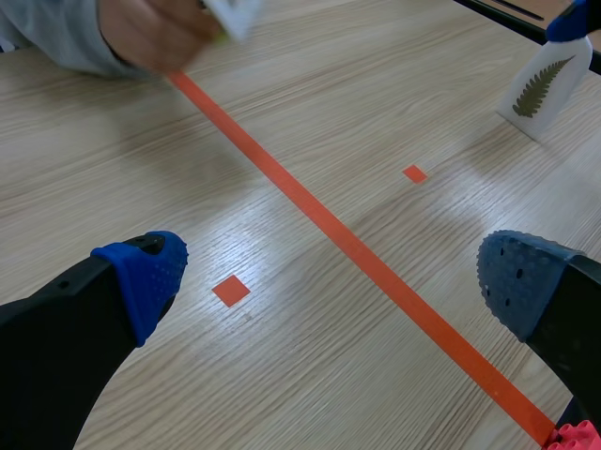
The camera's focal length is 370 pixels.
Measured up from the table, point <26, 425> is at 0.172 metres.
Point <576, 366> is 0.172 metres above the table.
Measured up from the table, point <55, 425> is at 0.166 metres.
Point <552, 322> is 0.174 metres above the table.
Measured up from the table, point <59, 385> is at 0.170 metres.
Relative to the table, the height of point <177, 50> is 0.083 metres.
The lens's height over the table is 0.245 metres.
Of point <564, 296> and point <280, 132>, point <280, 132> is lower.
